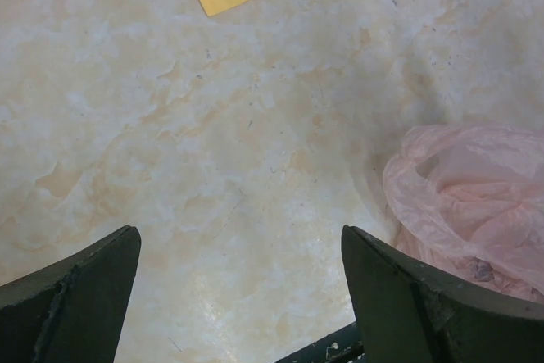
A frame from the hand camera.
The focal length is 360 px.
**Question:** The pink trash bag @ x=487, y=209 is on the left or the right of the end effector?
**Answer:** right

**Question:** How far should the end effector advance along its axis to be level with the pink trash bag in mm?
**Answer:** 136 mm

